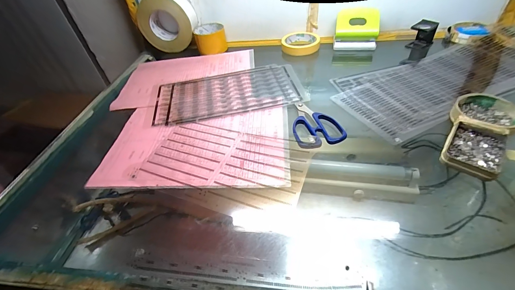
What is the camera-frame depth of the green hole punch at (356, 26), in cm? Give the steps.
Edges: (335, 29), (379, 29)
True size across the line of sight ≈ 10.9 cm
Apparent size = 379 - 335 = 44 px
Focal length ≈ 240 px
Depth = focal length * true size / apparent size = 240 * 10.9 / 44 = 59.5 cm
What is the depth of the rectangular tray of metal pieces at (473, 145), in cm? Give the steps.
Edges: (445, 141), (504, 158)
True size across the line of sight ≈ 8.5 cm
Apparent size = sqrt((504 - 445)^2 + (158 - 141)^2) = 61 px
Depth = focal length * true size / apparent size = 240 * 8.5 / 61 = 33.4 cm
